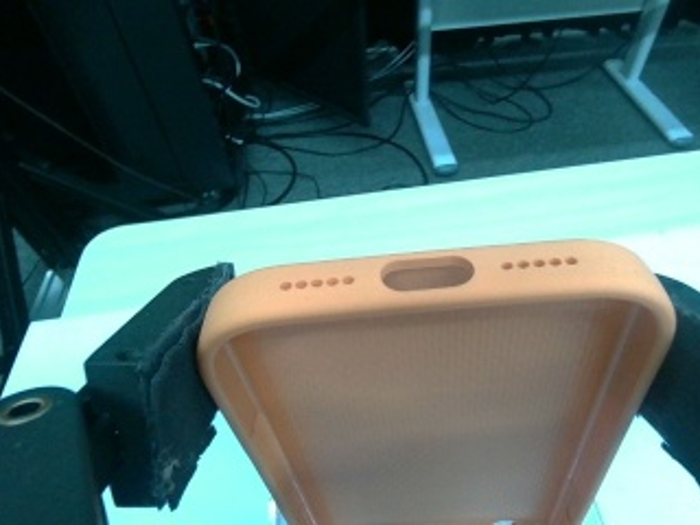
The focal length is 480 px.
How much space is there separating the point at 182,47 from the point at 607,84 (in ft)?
4.779

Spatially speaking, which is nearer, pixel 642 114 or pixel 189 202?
pixel 189 202

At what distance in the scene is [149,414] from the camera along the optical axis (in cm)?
6.6

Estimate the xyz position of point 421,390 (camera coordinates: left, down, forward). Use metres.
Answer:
(-0.013, 0.023, 0.083)

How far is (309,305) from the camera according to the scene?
7.0cm

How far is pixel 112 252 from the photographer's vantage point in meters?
0.363

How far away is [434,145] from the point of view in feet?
4.817

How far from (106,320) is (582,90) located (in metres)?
1.807

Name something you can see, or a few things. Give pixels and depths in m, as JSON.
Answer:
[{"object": "orange phone case", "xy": [432, 362], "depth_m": 0.078}]

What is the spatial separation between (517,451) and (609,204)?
1.049 feet

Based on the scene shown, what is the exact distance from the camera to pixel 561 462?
98mm

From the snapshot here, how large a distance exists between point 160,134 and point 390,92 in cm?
90.3

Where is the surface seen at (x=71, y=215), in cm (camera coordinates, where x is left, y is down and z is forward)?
(65.8, -11.1, 116.3)

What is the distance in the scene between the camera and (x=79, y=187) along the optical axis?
3.531 ft

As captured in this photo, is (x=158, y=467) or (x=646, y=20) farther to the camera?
(x=646, y=20)

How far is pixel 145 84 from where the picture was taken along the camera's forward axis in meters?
1.076

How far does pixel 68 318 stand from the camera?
0.305 metres
